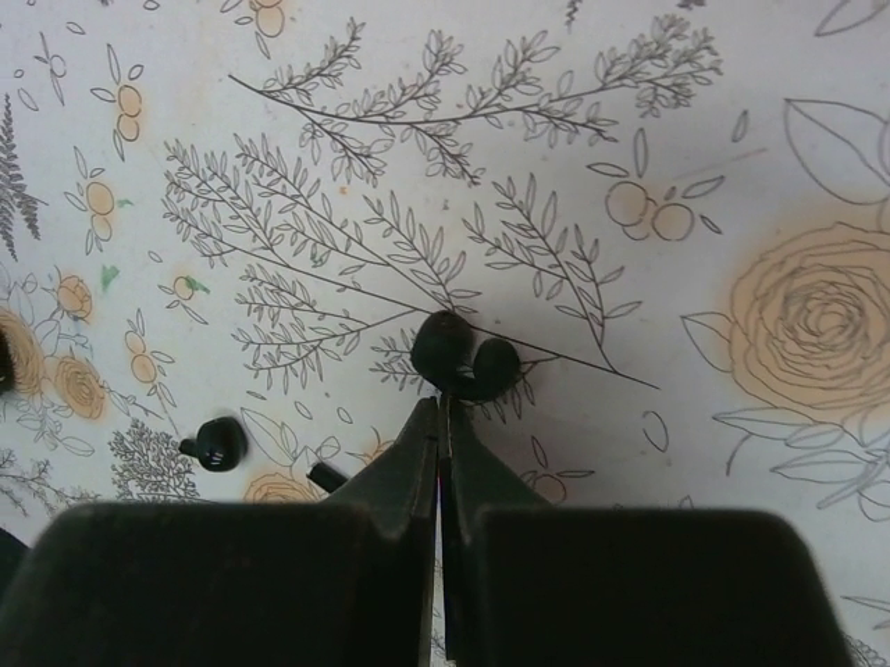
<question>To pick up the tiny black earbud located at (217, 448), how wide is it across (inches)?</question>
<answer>~0.7 in</answer>
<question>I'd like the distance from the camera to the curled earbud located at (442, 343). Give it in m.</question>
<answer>~0.139 m</answer>
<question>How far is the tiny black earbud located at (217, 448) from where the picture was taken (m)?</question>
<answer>~0.181 m</answer>
